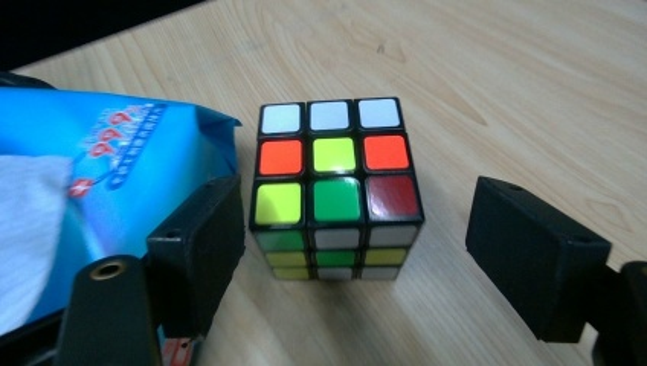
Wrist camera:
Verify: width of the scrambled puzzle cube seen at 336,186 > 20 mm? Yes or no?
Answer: yes
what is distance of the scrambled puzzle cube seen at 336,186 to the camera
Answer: 0.096 m
